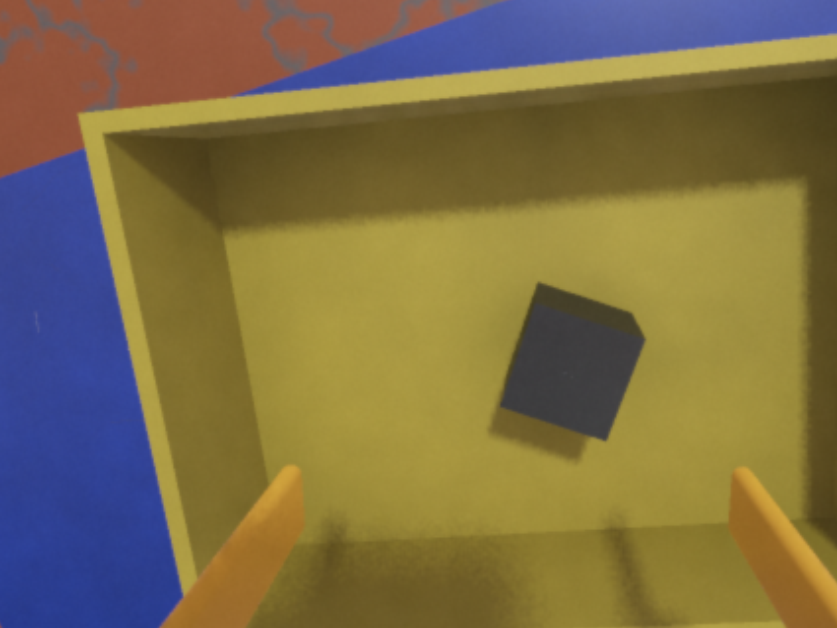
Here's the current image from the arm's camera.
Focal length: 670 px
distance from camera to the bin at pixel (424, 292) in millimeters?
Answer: roughly 240 millimetres
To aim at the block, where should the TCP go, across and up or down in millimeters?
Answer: right: 17 millimetres, up: 15 millimetres
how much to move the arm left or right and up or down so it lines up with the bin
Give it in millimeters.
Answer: left: 33 millimetres, up: 29 millimetres
